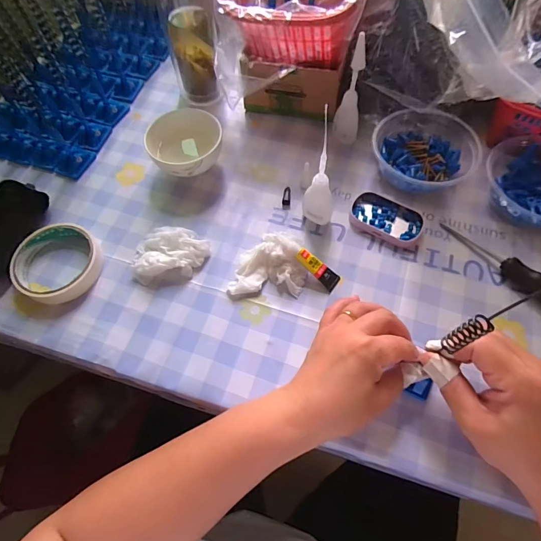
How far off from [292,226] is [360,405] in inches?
8.21

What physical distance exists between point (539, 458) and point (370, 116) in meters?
0.376

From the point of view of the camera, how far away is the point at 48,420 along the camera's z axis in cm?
84.1

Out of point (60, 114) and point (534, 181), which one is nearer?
point (534, 181)

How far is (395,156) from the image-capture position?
0.431m

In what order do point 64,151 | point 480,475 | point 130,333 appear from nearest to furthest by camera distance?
point 480,475 < point 130,333 < point 64,151

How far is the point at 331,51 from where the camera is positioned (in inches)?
16.30

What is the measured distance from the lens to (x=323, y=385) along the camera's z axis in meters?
0.277

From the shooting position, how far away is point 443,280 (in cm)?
37.7

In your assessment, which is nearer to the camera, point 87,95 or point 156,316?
point 156,316

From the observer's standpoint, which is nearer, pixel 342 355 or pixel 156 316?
pixel 342 355

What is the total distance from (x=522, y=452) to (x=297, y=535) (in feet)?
0.979

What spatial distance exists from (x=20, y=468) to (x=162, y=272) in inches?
29.62

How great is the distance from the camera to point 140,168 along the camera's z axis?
1.490ft

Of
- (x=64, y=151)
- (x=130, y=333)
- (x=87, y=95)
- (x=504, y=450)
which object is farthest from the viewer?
(x=87, y=95)

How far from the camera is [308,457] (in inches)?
22.69

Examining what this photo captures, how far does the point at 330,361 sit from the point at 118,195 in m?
0.314

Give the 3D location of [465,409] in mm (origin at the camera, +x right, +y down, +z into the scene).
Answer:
(139, 99, 261)

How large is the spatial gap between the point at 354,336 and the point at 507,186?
274 millimetres

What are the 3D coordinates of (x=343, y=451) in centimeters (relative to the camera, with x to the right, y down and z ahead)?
(6.1, 15.1, 30.8)

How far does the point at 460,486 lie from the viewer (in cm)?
29.6

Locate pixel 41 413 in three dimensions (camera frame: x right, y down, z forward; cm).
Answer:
(-51.5, 32.3, 82.8)

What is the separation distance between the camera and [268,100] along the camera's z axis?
0.477 m
